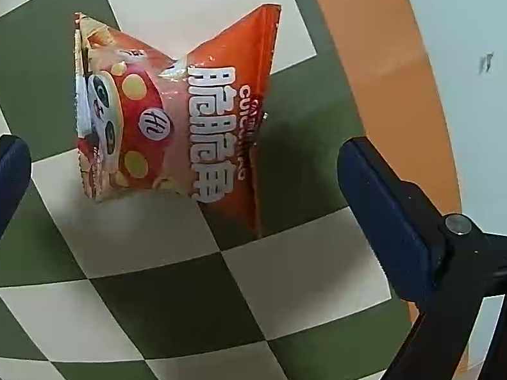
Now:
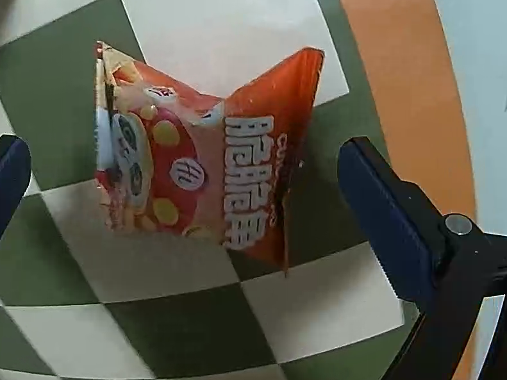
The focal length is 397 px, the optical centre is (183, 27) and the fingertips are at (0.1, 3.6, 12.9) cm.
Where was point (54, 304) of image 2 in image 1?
[42, 282]
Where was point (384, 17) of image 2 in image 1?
out of view
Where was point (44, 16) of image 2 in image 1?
out of view
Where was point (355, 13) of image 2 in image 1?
out of view
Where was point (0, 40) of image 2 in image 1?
out of view
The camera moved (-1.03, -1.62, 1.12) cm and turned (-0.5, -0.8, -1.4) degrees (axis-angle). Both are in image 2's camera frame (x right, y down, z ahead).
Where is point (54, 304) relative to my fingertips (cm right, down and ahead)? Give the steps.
Same point in image 1: (42, 282)
Lens distortion: too large to triangulate
Estimated depth ~ 20.0 cm
Right of the camera ~ -8.4 cm
Down from the camera ~ 17.9 cm
Offset = (right, down, depth) - fingertips = (-8.4, 17.9, 20.0) - (0.1, 3.6, 12.9) = (-8.5, 14.3, 7.1) cm
Between the fingers? no
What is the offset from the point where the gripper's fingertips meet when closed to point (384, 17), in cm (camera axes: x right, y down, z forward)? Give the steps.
Same point in image 1: out of view, so can't triangulate
Estimated depth ~ 16.0 cm
Right of the camera ~ 9.0 cm
Down from the camera ~ -0.5 cm
Offset = (right, down, depth) - fingertips = (9.0, -0.5, 16.0) - (0.1, 3.6, 12.9) = (8.9, -4.1, 3.1) cm
Between the fingers? no
